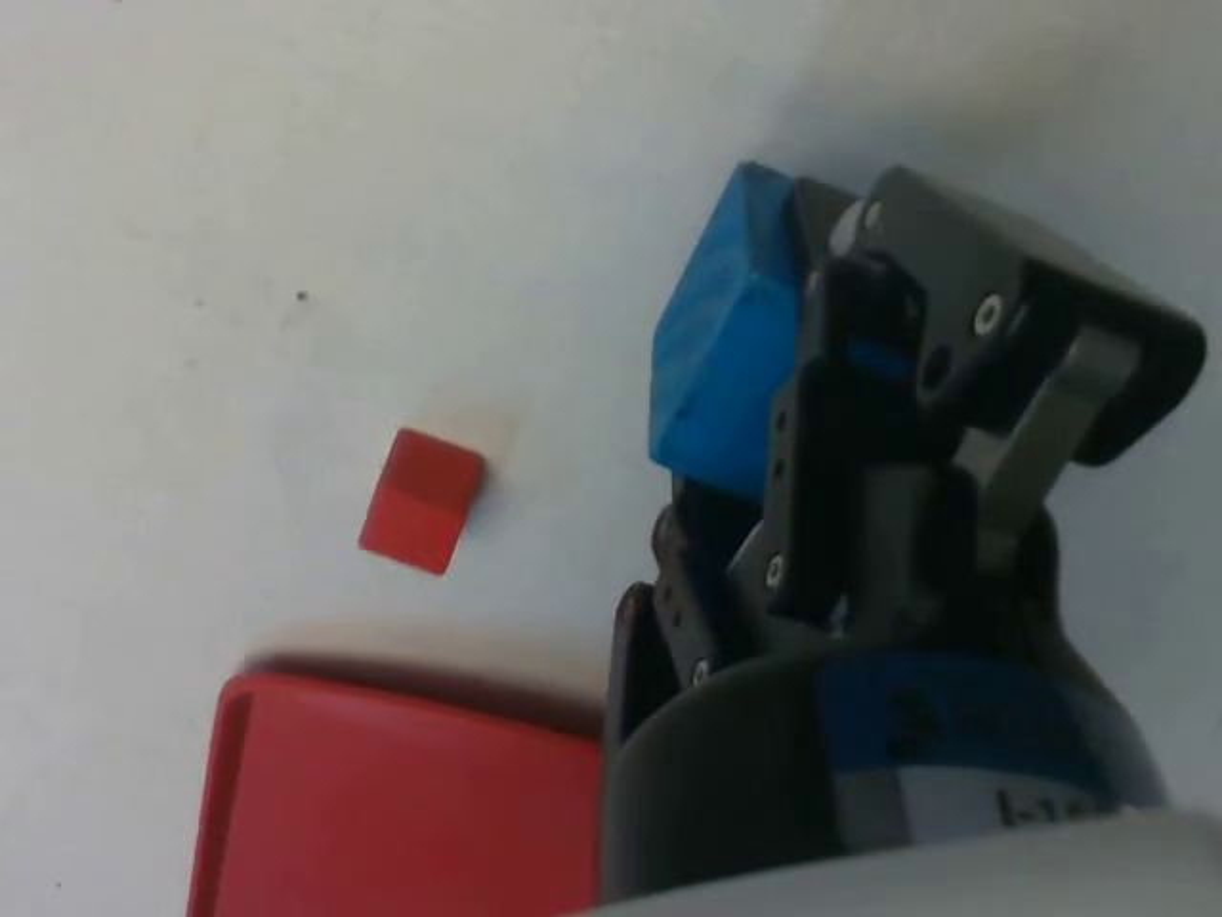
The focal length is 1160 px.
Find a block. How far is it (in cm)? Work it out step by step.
Location: (426, 491)
Edges: (400, 560), (444, 442)
Apparent size = sqrt((444 - 400)**2 + (560 - 442)**2) = 126 px
Actual size ~ 3.9 cm
Depth = focal length * actual size / apparent size = 1160 * 3.9 / 126 = 35.9 cm
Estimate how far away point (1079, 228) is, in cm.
30.0
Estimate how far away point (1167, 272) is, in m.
0.306
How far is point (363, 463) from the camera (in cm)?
37.5
